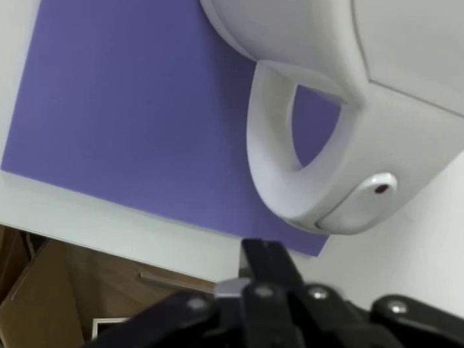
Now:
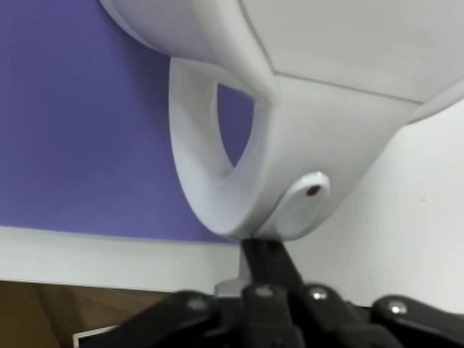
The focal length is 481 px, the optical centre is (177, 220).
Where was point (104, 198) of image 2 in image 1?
[166, 182]
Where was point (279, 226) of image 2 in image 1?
[344, 217]
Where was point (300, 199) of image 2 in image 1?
[368, 195]
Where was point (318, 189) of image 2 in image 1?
[386, 188]
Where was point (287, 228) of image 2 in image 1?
[352, 220]
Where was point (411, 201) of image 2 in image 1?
[454, 236]
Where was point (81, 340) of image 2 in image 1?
[99, 326]
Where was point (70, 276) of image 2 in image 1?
[122, 249]
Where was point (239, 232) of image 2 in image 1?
[306, 219]
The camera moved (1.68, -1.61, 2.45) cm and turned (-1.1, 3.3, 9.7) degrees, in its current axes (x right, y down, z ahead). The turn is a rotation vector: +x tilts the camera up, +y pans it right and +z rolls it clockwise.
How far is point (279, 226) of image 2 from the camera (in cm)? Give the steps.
In image 1: (344, 217)
Lens distortion: small
Without the rotation = (344, 217) rotated by (1.1, -3.3, -9.7) degrees = (310, 183)
Shift in y = 183 - 226 = -43 px
Pixels from centre = 183 - 220 = -37 px
Depth = (focal length · move down - pixels from centre · move ahead) / shift = (481 · (-1.61) - (-37) · 2.45) / (-43) = (-774.41 - (-90.65)) / (-43) = -683.76 / (-43) = 15.9 cm
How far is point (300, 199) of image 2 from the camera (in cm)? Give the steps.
In image 1: (368, 195)
Lens distortion: small
Without the rotation = (368, 195) rotated by (1.1, -3.3, -9.7) degrees = (330, 157)
Shift in y = 157 - 199 = -42 px
Pixels from centre = 157 - 220 = -63 px
Depth = (focal length · move down - pixels from centre · move ahead) / shift = (481 · (-1.61) - (-63) · 2.45) / (-42) = (-774.41 - (-154.35)) / (-42) = -620.06 / (-42) = 14.8 cm
